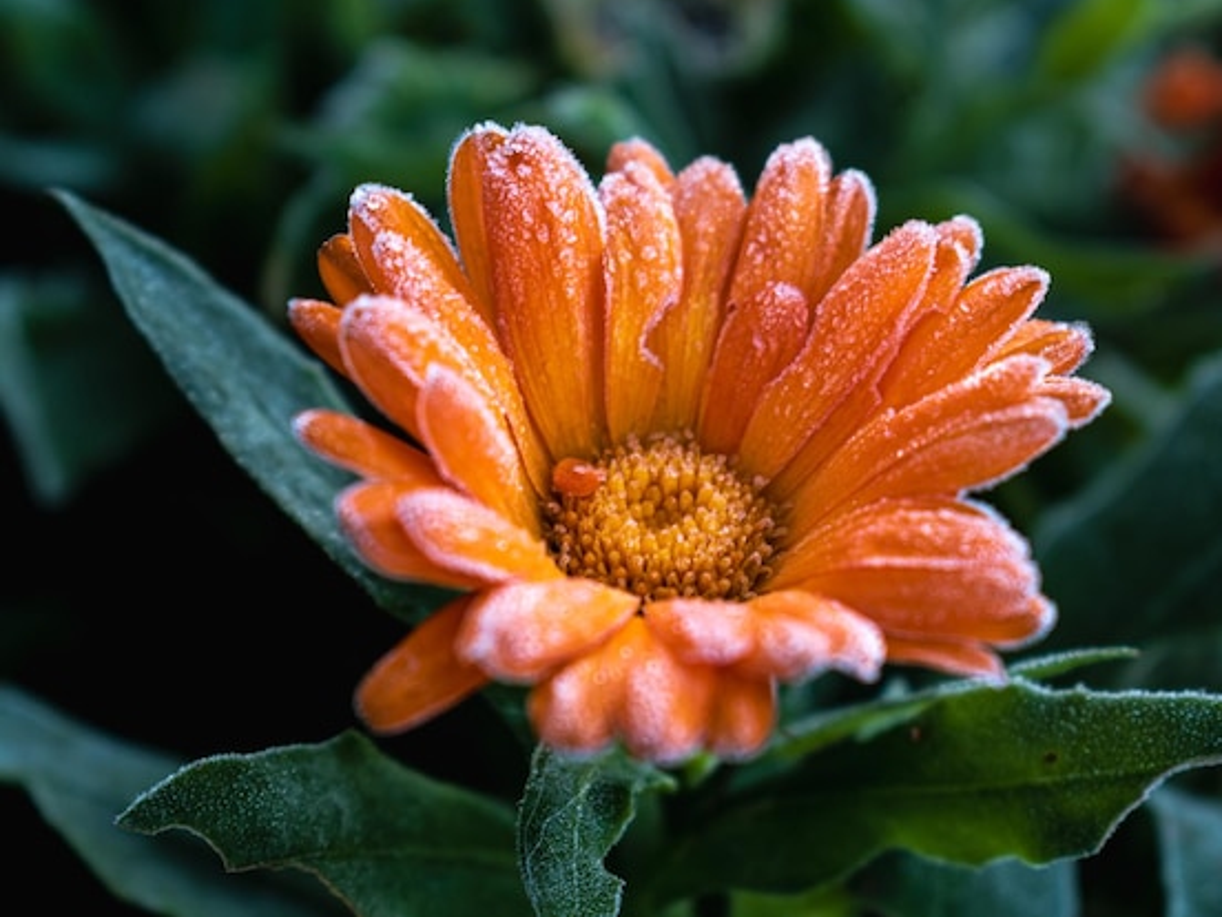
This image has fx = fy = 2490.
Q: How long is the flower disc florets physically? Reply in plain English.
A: 1.6 cm.
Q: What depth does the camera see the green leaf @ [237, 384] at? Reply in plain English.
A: The depth is 18.3 cm.
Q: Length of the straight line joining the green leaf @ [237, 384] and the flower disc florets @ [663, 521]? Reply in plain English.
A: approx 3.3 cm
